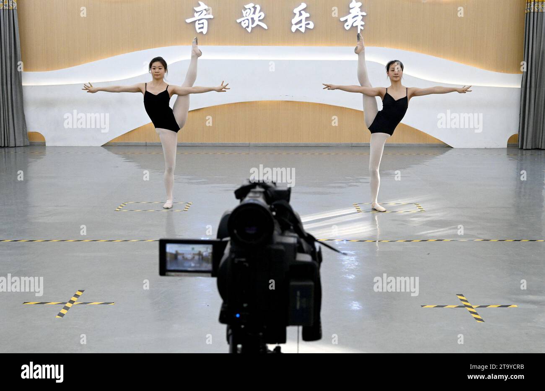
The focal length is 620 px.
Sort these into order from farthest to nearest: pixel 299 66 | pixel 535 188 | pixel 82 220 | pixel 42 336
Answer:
pixel 299 66
pixel 535 188
pixel 82 220
pixel 42 336

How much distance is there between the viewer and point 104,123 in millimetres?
12703

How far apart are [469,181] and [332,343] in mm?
6000

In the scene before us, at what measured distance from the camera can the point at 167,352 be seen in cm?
306

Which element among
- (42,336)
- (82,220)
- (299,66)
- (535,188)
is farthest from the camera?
(299,66)

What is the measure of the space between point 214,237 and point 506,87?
9.37 m

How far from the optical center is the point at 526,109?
12539mm

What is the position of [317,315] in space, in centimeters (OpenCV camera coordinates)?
(13, 35, 181)

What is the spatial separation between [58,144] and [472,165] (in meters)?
8.13

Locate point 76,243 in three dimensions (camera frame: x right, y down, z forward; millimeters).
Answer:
(-1651, 401, 5219)

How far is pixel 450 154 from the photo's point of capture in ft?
38.5

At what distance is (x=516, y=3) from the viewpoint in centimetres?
1259

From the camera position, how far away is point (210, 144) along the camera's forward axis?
42.3 feet

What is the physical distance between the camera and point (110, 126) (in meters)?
12.7

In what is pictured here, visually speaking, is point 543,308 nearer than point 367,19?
Yes

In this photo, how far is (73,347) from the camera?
3115mm

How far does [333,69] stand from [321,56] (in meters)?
0.36

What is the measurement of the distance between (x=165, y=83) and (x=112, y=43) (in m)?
6.70

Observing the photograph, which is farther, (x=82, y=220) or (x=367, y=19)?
(x=367, y=19)

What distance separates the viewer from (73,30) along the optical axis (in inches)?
496

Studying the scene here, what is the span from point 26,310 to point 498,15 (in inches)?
459

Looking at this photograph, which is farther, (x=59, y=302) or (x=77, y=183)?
(x=77, y=183)

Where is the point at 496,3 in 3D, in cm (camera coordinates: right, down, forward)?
(455, -388, 1257)
